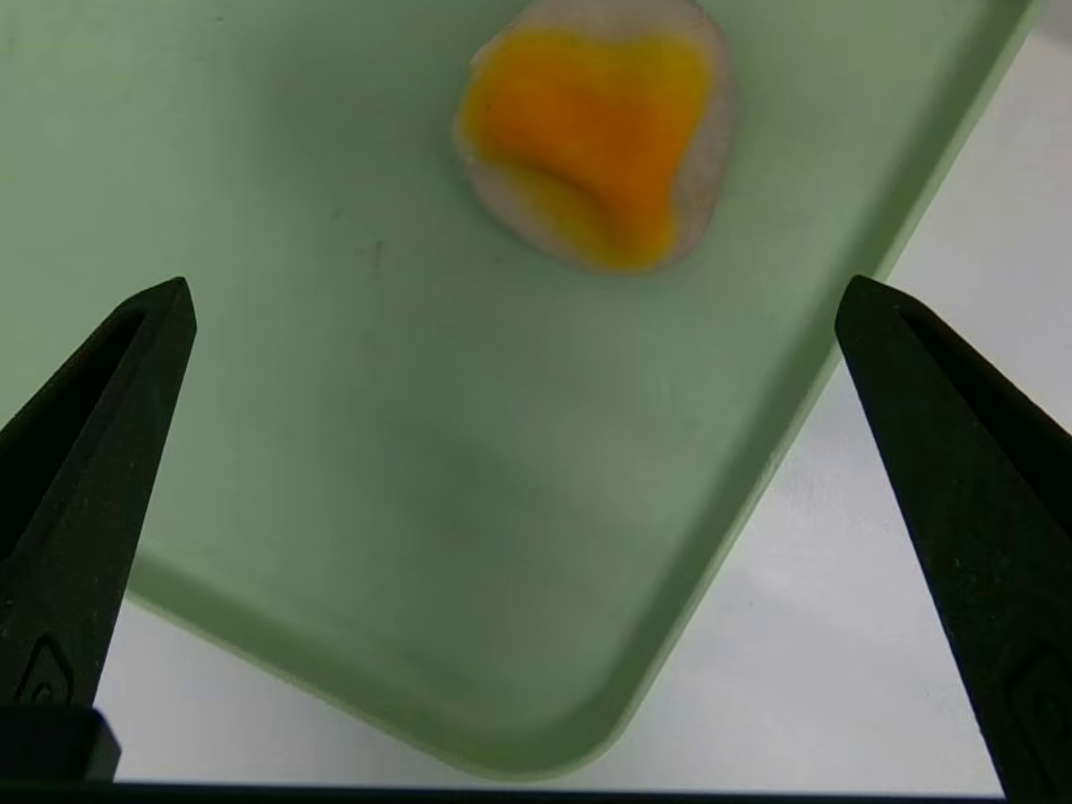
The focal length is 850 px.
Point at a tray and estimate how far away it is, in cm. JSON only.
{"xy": [1, 93], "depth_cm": 22.2}
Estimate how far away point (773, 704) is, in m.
0.219
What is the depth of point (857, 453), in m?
0.205
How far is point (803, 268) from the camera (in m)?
0.199
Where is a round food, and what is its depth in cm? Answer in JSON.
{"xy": [597, 103], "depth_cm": 16.0}
